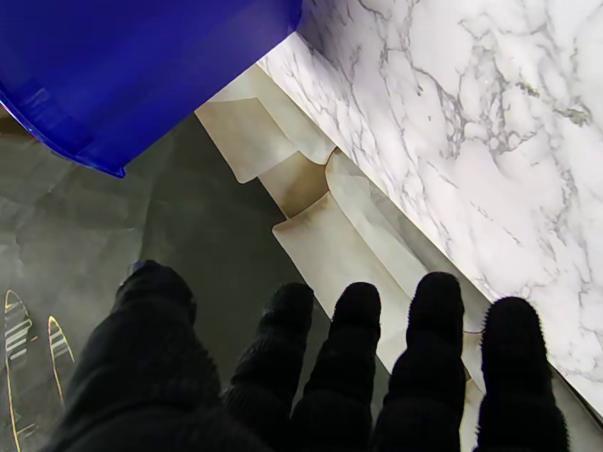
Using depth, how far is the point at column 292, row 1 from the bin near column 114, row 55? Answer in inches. Straight-line distance, the point at column 292, row 1 to the bin near column 114, row 55: 6.7 inches.
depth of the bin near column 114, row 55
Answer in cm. The z-distance from the camera to the bin near column 114, row 55 is 27.7 centimetres.
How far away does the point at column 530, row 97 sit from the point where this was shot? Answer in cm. The point at column 530, row 97 appears at a camera distance of 21.1 centimetres.
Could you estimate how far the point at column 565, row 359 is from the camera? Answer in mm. The z-distance from the camera to the point at column 565, row 359 is 359 millimetres.
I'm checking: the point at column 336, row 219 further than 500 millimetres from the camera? yes
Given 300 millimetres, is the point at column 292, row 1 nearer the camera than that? no
